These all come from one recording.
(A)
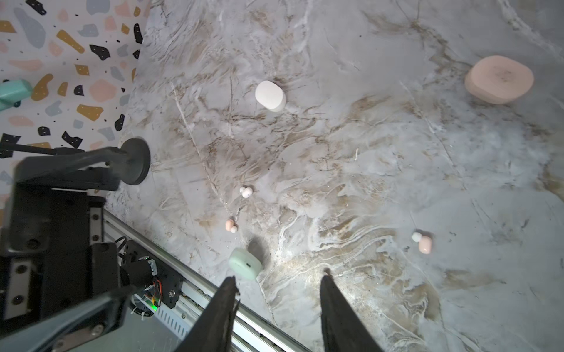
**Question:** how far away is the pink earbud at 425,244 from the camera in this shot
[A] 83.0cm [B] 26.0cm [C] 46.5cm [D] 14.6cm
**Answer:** [B]

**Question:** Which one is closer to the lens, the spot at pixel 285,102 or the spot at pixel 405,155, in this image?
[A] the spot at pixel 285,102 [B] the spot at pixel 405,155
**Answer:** [B]

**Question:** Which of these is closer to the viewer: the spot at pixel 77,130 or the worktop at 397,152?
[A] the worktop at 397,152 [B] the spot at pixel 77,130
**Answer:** [A]

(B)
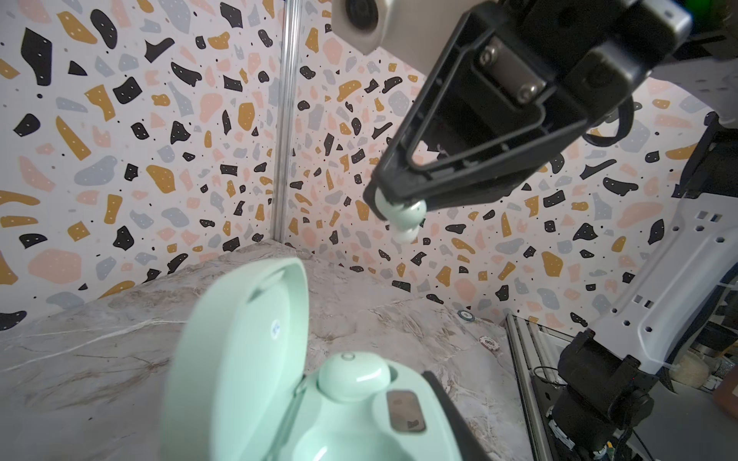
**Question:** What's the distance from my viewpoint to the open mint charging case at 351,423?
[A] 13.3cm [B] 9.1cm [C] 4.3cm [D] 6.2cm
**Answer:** [D]

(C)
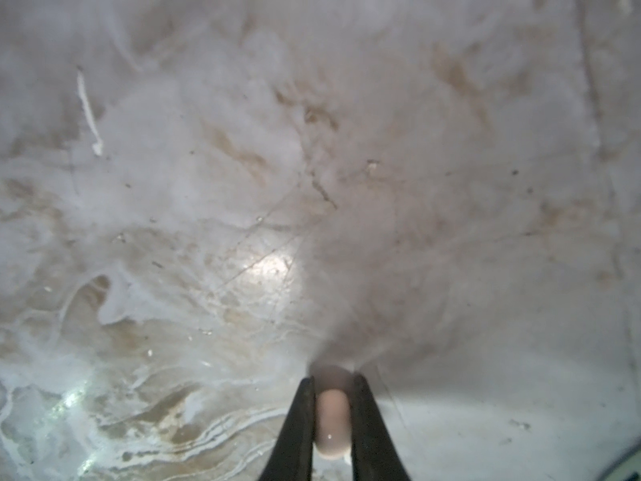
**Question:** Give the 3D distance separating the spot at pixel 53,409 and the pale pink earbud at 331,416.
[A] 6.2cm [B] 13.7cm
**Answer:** [B]

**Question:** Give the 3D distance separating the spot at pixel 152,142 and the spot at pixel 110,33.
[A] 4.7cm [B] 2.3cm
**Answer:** [B]

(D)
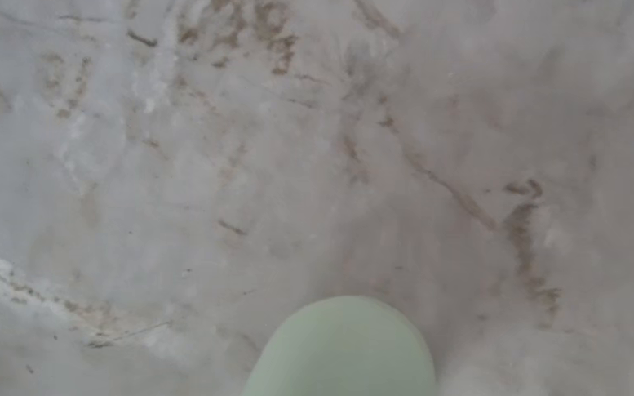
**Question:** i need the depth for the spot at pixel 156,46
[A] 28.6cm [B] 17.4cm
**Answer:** [B]

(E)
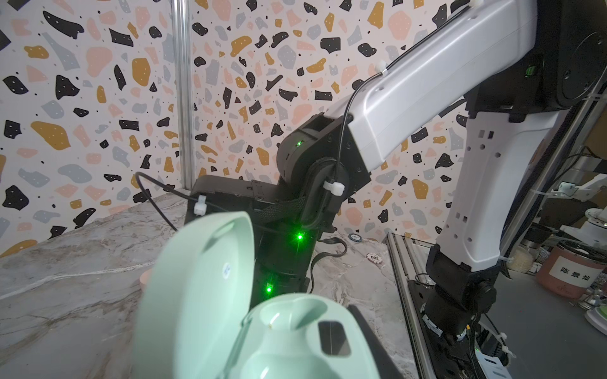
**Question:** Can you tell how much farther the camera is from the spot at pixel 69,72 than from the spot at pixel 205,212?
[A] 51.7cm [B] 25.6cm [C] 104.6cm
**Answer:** [B]

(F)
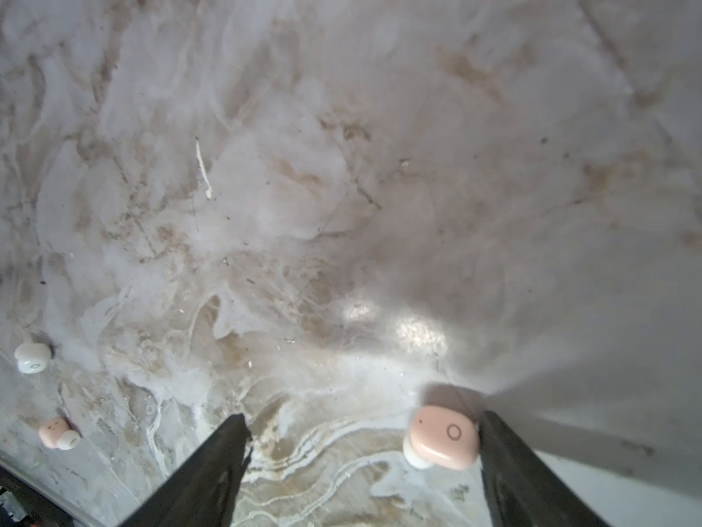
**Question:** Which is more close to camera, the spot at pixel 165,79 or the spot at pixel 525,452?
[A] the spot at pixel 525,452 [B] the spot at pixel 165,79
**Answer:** [A]

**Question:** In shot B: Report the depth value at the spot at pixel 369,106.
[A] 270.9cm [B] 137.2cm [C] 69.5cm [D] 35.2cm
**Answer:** [C]

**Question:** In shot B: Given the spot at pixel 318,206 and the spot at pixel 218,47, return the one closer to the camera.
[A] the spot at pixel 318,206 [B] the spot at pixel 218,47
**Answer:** [B]

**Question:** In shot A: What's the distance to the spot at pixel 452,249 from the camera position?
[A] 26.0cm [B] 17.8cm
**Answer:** [A]

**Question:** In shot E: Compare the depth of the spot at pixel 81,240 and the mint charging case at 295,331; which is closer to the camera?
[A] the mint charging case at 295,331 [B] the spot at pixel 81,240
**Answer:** [A]

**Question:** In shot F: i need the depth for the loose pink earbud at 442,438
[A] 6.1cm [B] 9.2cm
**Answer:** [B]

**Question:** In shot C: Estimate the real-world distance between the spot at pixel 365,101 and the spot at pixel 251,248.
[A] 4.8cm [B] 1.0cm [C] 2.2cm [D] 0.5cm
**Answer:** [A]

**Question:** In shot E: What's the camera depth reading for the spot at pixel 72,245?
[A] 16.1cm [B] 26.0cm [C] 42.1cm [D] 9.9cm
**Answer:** [C]

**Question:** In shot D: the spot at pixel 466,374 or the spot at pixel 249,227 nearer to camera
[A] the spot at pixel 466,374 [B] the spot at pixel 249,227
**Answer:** [A]

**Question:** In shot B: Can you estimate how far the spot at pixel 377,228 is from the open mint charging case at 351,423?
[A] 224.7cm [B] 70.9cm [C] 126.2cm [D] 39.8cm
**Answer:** [B]

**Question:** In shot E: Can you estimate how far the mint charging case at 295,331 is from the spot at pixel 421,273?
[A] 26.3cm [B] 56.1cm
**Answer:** [B]

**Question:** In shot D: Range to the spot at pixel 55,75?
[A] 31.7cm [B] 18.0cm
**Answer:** [B]

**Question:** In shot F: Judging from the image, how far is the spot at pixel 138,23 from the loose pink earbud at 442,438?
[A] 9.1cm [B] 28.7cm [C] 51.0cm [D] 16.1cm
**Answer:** [D]

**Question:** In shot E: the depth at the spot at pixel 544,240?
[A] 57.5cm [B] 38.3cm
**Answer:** [A]

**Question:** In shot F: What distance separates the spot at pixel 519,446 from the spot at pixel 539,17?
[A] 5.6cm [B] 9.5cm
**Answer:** [B]

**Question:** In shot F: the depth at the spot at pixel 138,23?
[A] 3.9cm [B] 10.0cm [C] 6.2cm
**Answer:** [B]

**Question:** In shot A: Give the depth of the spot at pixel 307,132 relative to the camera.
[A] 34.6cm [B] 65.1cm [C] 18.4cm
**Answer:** [A]

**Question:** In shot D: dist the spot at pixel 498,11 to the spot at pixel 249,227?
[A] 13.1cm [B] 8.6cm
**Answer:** [B]

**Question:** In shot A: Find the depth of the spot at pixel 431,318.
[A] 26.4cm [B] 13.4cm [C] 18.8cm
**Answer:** [A]

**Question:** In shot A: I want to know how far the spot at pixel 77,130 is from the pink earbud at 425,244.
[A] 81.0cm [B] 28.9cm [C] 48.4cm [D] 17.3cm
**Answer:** [A]

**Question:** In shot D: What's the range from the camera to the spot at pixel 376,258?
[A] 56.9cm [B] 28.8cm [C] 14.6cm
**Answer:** [C]

